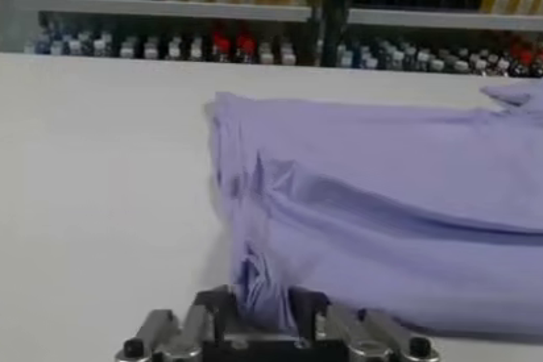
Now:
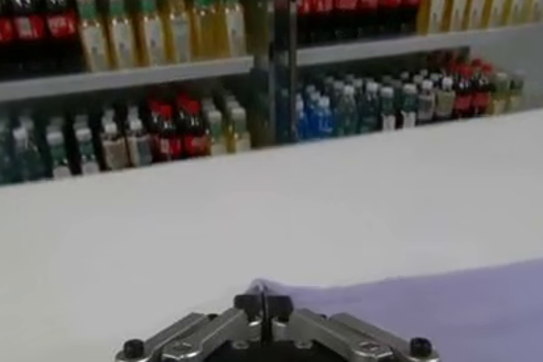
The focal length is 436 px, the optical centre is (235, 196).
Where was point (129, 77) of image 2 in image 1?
[198, 9]
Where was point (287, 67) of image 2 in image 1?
[339, 23]
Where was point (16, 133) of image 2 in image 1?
[96, 43]
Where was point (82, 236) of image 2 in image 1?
[107, 90]
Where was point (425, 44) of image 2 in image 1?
[486, 22]
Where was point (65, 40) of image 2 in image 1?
out of view
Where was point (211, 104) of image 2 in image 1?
[267, 47]
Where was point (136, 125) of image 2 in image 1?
[196, 53]
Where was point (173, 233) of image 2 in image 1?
[162, 98]
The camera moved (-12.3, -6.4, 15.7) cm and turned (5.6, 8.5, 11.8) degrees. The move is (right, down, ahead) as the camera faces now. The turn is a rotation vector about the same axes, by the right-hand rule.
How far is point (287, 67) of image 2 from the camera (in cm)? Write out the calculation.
In image 1: (339, 23)
Lens distortion: small
With the camera's turn undone = (339, 23) rotated by (-5.6, -8.5, -11.8) degrees = (239, 63)
Disparity in x = 239 - 287 = -48 px
Pixels from centre = 239 - 235 = 4 px
Depth = (focal length * move right - pixels from centre * move ahead) / disparity = (436 * (-12.3) - 4 * 15.7) / (-48) = (-5362.8 - 62.8) / (-48) = -5425.6 / (-48) = 113.0 cm
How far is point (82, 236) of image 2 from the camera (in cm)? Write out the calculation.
In image 1: (107, 90)
Lens distortion: small
With the camera's turn undone = (107, 90) rotated by (-5.6, -8.5, -11.8) degrees = (20, 165)
Disparity in y = 165 - 236 = -71 px
Pixels from centre = 165 - 196 = -31 px
Depth = (focal length * move down - pixels from centre * move ahead) / disparity = (436 * (-6.4) - (-31) * 15.7) / (-71) = (-2790.4 - (-486.7)) / (-71) = -2303.7 / (-71) = 32.4 cm
